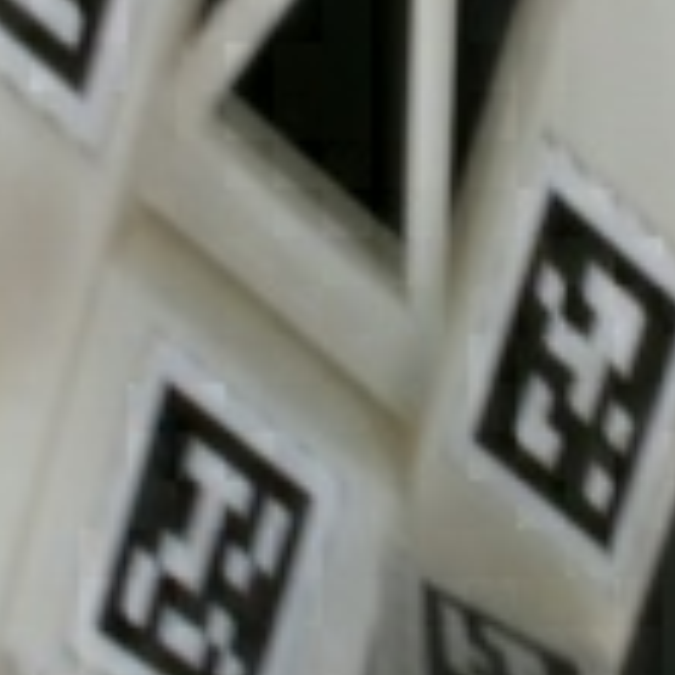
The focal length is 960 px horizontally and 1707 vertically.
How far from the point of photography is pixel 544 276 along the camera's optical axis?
4.58 inches

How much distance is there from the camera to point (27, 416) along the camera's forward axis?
4.67 inches

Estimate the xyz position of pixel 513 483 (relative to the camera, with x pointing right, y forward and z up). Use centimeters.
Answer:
(2.2, 12.0, -1.0)

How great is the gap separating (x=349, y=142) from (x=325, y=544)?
0.097 metres

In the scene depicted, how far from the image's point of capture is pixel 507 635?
0.375 ft

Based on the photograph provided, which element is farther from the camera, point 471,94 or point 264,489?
point 471,94

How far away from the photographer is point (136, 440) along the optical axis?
0.393ft

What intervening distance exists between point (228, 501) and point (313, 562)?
0.011m

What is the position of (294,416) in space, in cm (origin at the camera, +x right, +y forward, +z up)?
(-0.5, 12.0, -0.6)

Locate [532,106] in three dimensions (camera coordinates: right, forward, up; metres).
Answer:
(0.023, 0.114, 0.016)

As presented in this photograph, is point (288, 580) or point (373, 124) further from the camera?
point (373, 124)

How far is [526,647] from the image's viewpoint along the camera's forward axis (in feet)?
0.374

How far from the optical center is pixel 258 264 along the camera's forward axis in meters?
0.125

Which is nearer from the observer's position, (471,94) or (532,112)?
(532,112)

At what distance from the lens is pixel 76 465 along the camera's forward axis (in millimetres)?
120

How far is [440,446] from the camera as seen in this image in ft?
0.392

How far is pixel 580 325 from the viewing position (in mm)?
117

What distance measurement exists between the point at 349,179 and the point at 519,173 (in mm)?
99

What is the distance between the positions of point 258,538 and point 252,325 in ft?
0.050

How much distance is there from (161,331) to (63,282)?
0.037 feet
